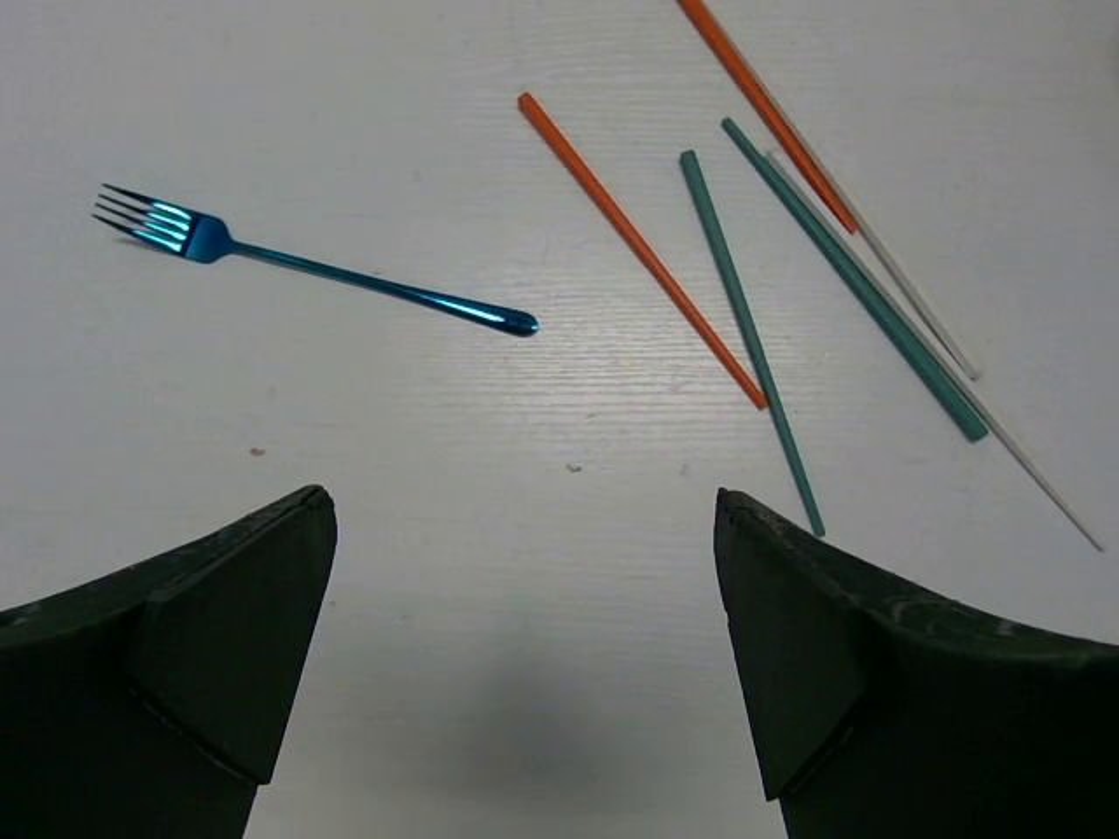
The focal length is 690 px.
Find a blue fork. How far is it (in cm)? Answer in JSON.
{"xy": [193, 235], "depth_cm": 33.1}
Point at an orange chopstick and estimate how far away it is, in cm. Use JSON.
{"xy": [530, 105], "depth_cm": 33.1}
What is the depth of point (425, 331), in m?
0.325
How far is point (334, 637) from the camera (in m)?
0.313
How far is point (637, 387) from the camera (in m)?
0.318
